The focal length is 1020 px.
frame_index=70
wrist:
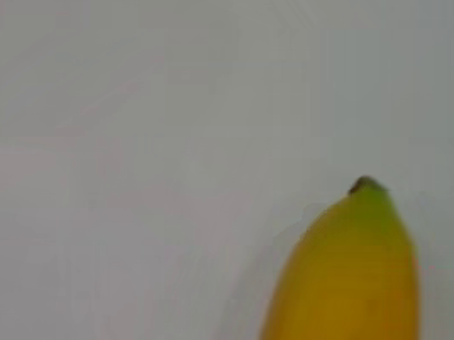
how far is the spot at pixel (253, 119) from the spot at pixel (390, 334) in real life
8.9 cm

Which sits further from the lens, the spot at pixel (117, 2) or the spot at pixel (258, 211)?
the spot at pixel (117, 2)

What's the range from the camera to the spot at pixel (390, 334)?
24.9 cm

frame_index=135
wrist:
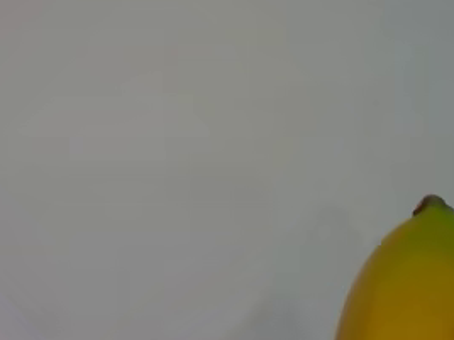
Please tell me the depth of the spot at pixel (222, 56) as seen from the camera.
38.6 cm

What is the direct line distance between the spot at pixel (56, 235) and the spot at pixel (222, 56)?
10.3 cm

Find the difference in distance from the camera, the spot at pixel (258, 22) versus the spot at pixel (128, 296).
9.1 cm

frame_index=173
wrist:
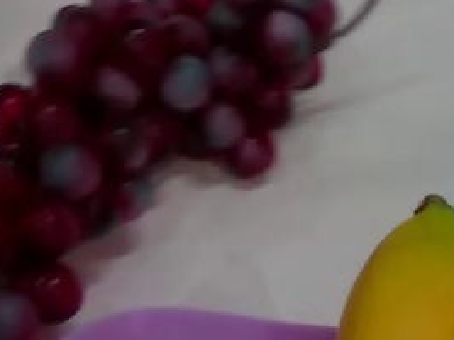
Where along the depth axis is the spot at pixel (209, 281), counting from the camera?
33.5 cm

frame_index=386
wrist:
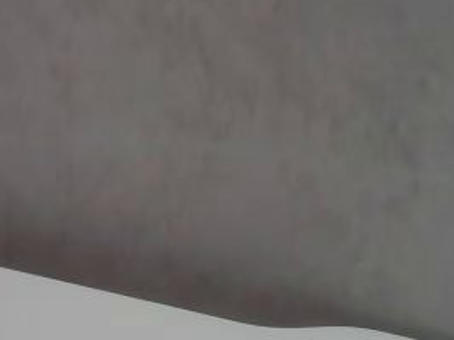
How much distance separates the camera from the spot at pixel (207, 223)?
51.8 cm

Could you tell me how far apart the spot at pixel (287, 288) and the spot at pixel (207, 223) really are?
5.1 cm

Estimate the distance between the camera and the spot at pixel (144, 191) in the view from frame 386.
52.2 cm

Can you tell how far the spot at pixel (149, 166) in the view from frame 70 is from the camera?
30.1 cm

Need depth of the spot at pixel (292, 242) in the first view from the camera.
28.9 cm

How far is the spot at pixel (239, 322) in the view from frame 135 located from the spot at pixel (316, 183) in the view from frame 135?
6.3 cm

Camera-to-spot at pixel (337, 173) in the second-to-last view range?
38.1 cm

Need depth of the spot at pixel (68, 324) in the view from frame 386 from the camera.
47.8 cm

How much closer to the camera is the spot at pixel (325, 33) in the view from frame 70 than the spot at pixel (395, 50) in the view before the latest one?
10.8 cm

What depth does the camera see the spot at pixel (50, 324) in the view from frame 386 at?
47.6 cm

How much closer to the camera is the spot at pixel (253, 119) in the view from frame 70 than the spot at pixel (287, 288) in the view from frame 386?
20.7 cm

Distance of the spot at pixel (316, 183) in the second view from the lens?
34.6 cm

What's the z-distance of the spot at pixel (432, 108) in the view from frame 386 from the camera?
46.9 cm

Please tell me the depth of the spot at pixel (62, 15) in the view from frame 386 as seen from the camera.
50.6 cm

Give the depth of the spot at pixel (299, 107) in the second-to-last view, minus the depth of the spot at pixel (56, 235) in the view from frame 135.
7.8 cm

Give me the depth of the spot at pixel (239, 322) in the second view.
30.6 cm

